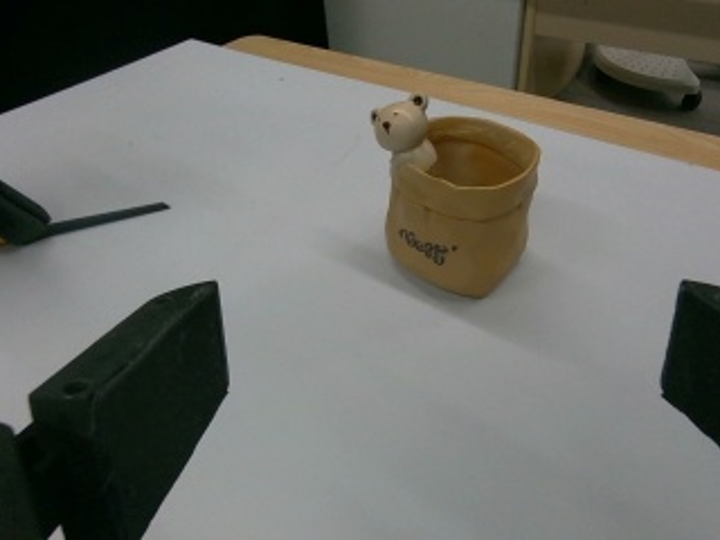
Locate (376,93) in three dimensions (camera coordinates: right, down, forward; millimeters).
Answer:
(18, -177, 488)

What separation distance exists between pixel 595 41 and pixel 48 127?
1.347 meters

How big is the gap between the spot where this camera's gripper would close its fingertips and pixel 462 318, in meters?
0.164

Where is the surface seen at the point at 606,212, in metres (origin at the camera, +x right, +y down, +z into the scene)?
(0.169, -0.039, 0.322)

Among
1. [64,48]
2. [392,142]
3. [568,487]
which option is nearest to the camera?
[568,487]

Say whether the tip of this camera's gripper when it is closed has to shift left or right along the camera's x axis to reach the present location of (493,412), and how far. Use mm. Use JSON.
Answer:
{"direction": "right", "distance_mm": 45}

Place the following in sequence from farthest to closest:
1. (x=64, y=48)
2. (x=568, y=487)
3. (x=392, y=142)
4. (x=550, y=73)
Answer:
1. (x=550, y=73)
2. (x=64, y=48)
3. (x=392, y=142)
4. (x=568, y=487)

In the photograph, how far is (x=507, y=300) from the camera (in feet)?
0.901

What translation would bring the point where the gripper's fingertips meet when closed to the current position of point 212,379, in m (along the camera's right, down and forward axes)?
(-0.043, 0.012, -0.025)

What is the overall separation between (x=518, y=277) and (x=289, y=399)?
5.84 inches

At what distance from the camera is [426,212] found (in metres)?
0.250

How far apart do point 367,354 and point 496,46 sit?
4.750 ft

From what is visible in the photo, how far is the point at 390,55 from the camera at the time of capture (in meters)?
1.674

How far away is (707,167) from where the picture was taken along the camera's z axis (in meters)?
0.375

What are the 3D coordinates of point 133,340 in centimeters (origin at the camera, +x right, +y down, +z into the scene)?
(-3.2, 1.0, 7.2)

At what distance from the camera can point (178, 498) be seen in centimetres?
21.5

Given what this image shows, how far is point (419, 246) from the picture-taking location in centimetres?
26.8

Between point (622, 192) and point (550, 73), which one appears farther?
point (550, 73)

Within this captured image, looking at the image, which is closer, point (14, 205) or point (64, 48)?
point (14, 205)

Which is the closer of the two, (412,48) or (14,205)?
(14,205)

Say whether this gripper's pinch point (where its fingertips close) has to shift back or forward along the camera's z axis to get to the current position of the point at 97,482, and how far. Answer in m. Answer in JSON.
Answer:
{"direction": "back", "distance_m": 0.049}

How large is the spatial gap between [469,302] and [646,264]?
0.114 metres

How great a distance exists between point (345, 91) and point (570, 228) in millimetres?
287

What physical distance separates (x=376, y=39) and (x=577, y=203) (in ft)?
5.030

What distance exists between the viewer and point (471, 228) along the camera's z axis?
24.4 cm

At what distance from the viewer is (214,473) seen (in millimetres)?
221

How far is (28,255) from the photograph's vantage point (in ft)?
1.158
